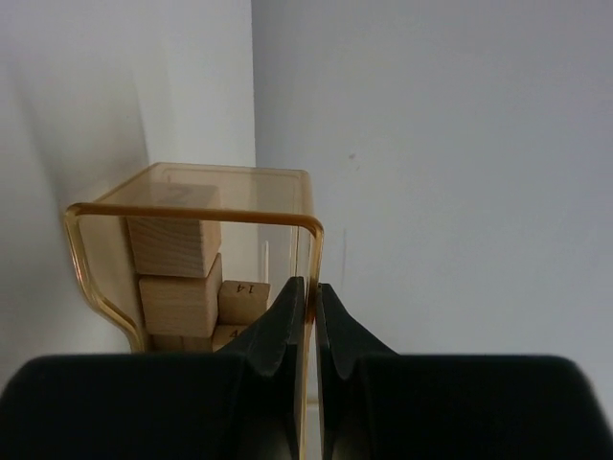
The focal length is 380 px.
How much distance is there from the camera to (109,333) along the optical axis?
13.7cm

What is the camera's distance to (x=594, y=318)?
74.3cm

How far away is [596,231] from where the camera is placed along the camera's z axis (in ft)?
2.042

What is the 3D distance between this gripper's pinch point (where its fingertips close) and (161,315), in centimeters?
6.0

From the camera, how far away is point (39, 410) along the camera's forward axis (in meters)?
0.031

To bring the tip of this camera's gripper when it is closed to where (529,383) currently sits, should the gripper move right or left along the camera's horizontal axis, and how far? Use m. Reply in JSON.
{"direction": "right", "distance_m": 0.022}

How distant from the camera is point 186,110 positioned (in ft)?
0.677

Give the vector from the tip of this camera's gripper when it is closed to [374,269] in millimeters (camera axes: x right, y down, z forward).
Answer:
(116, 44, 561)

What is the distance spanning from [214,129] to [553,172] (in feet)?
1.764

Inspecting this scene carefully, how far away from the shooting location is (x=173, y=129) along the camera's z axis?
0.190 metres

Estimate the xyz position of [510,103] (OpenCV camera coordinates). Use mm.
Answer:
(275, -184, 522)

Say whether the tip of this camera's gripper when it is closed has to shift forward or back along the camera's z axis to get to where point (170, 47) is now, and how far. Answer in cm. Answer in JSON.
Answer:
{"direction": "forward", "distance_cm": 2.9}

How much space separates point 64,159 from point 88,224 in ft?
0.065

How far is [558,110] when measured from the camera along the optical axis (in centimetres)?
52.5

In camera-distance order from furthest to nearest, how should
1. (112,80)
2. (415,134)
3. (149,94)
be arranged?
(415,134)
(149,94)
(112,80)

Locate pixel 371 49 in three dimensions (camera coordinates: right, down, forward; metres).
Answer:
(0.075, -0.240, 0.485)

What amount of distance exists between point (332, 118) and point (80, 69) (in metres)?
0.454

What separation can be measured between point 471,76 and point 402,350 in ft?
1.919

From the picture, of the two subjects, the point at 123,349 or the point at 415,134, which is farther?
the point at 415,134

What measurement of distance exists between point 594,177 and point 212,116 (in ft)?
1.934

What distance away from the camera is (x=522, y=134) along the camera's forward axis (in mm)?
547

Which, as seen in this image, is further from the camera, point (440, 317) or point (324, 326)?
point (440, 317)

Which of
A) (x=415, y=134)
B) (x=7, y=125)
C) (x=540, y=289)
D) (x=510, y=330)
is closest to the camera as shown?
(x=7, y=125)

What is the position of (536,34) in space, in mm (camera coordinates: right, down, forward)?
(283, -253, 472)

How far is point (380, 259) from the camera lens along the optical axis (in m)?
0.695

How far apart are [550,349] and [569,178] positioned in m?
0.414
